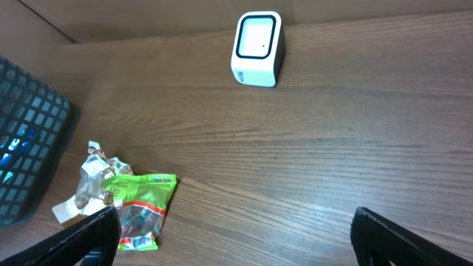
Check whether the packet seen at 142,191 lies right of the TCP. No.
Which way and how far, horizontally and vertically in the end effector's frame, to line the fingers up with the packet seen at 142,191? Left by 18.2 cm, down by 23.0 cm.
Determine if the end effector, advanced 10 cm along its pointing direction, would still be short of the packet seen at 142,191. Yes.
